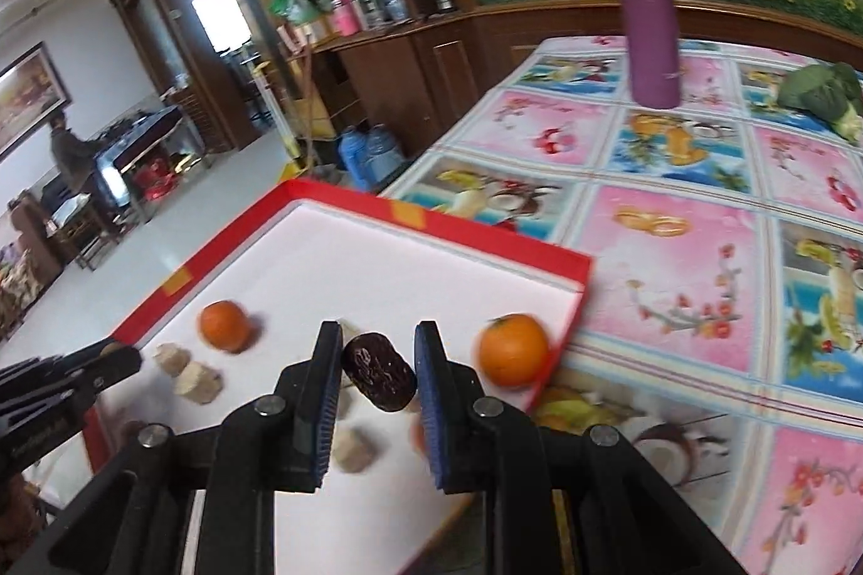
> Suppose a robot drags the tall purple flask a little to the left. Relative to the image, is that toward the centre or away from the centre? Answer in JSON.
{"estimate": "toward the centre"}
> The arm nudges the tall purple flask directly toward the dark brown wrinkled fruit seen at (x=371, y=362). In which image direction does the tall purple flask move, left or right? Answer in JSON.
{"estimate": "left"}
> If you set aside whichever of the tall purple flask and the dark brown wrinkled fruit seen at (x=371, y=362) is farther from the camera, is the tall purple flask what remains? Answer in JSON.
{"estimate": "no"}
